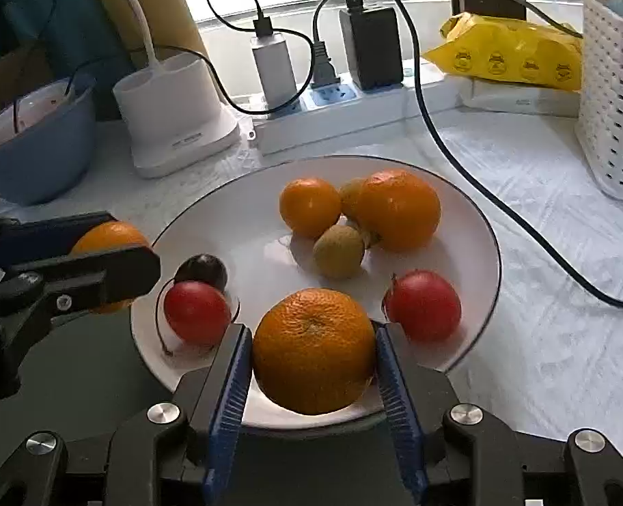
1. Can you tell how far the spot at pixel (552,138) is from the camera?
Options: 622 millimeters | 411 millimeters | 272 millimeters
272 millimeters
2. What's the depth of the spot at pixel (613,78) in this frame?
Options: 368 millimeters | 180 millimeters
180 millimeters
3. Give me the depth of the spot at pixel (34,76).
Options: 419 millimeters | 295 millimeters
419 millimeters
